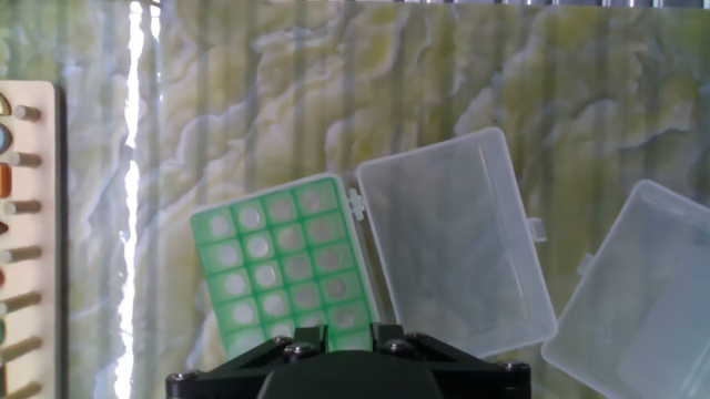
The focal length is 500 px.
The extra depth of the point at (610, 196) over the point at (298, 190) is 0.123m.
The depth of the point at (286, 45) is 0.410m.
Of the point at (364, 236) and the point at (235, 307), nearest the camera position is the point at (235, 307).
In camera coordinates, the point at (579, 327) has a depth of 0.401m.
The point at (524, 226) appears at a camera distance of 0.403m.
From the point at (524, 226) to the point at (286, 45) it is 0.242m.
